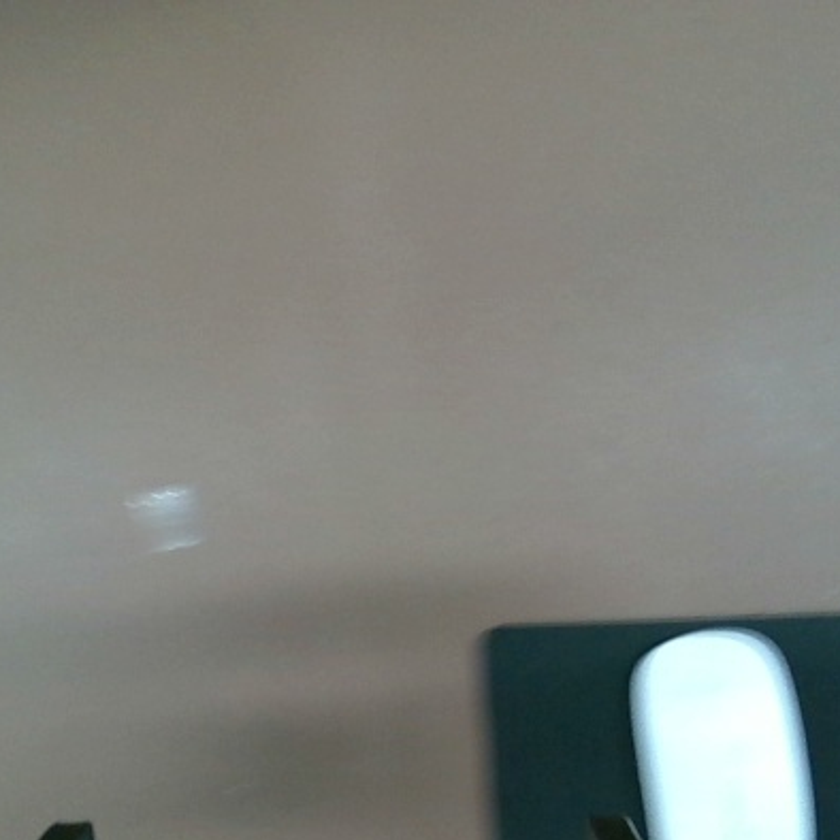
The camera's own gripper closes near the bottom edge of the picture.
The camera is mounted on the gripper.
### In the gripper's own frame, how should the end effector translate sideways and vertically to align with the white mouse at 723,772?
Right by 14.6 cm, then down by 5.8 cm.

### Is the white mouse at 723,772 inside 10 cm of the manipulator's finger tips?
No.

